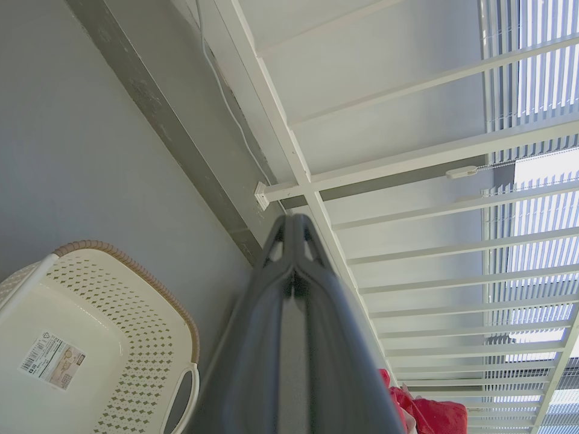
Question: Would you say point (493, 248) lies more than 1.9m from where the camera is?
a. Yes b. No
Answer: b

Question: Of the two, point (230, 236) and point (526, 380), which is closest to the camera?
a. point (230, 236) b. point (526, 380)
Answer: a

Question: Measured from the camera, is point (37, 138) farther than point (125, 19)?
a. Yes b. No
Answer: b

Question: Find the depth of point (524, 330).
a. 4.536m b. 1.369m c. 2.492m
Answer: b

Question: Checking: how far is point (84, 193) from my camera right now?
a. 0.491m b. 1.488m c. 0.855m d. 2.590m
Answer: a

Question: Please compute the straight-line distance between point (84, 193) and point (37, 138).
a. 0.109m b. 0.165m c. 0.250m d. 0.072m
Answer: a

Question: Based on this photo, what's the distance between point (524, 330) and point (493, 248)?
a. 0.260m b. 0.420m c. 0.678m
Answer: c

